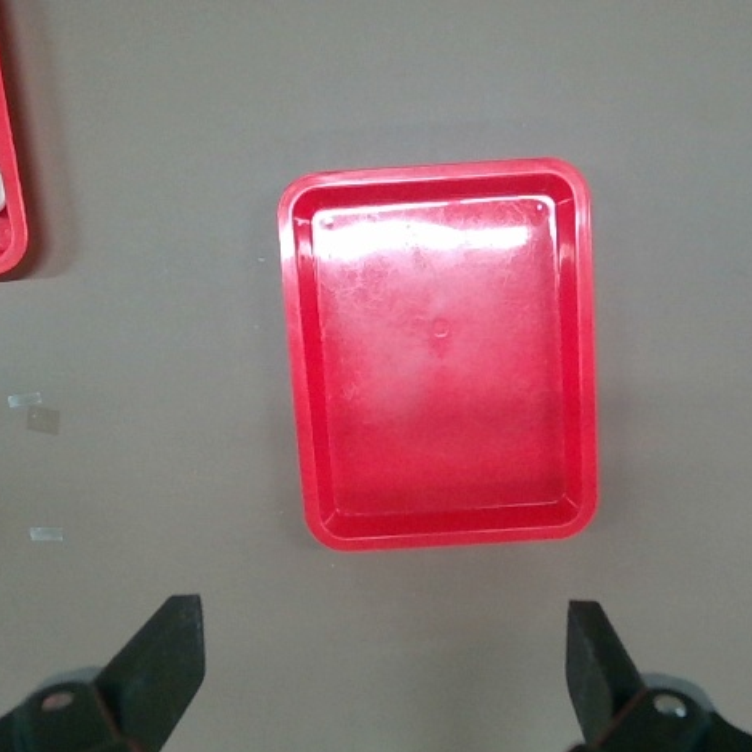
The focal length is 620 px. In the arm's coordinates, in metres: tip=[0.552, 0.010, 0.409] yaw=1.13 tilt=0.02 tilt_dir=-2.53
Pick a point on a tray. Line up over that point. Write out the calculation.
Tray: at (436, 281)
Spot straight below the gripper: (422, 403)
Offset right in the image ~ 0.015 m
Offset up in the image ~ 0.111 m
Image right, in the arm's axes = (cos(yaw), sin(yaw)) = (cos(1.13), sin(1.13)) = (0.427, 0.904)
Image up, in the arm's axes = (-sin(yaw), cos(yaw)) = (-0.904, 0.427)
Move = offset right * image right + offset up * image up = 0.015 * (0.427, 0.904) + 0.111 * (-0.904, 0.427) = (-0.094, 0.061) m
Goal = tip + move = (0.552, 0.010) + (-0.094, 0.061) = (0.458, 0.071) m
Distance to move = sqrt((-0.094)**2 + 0.061**2) = 0.112 m
Lined up before the move (within 0.02 m)? 0.112 >= 0.02, so no
